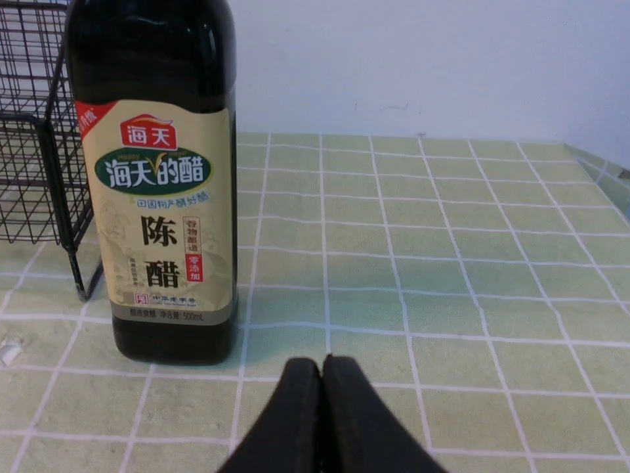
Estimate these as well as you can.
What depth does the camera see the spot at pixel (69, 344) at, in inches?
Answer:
13.5 inches
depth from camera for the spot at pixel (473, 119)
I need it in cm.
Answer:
59.1 centimetres
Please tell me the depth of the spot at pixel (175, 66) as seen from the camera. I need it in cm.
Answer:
22.5 centimetres
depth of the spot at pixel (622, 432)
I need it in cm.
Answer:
32.1 centimetres
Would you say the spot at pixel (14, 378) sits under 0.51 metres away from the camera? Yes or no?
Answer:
yes
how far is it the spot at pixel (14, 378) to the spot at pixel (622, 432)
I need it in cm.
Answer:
32.8 centimetres
